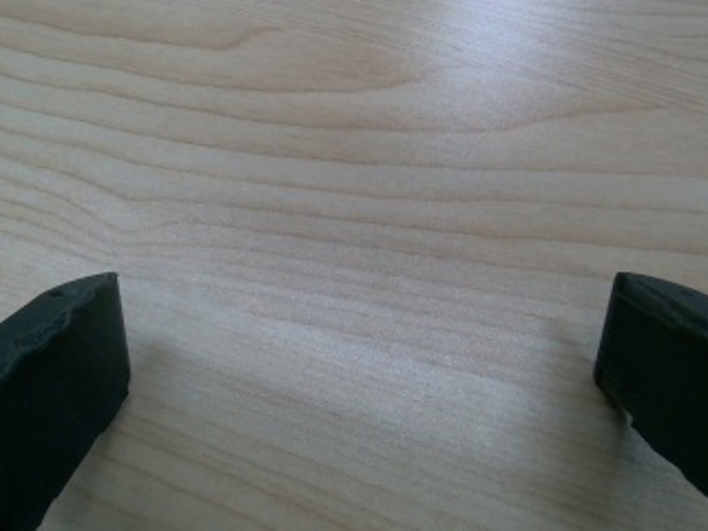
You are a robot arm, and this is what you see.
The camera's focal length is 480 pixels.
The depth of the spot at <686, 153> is 12.8 centimeters.
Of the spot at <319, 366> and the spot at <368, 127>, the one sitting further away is the spot at <368, 127>.
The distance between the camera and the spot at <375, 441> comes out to 9.3 centimeters.
